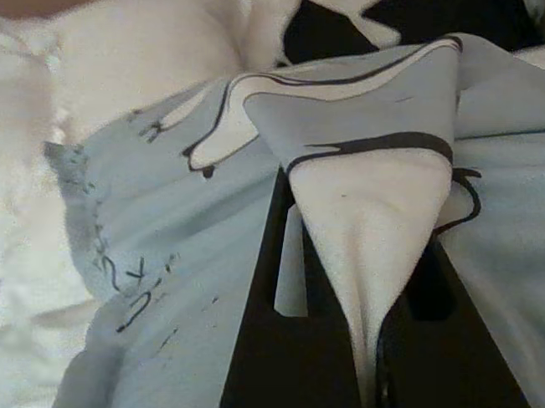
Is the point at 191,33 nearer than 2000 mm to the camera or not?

yes

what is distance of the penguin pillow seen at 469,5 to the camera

94.6 cm

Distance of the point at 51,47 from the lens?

108.6 cm

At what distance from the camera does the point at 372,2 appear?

108.3 cm

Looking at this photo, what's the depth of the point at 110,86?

90.0 cm

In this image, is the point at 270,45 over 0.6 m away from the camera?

yes

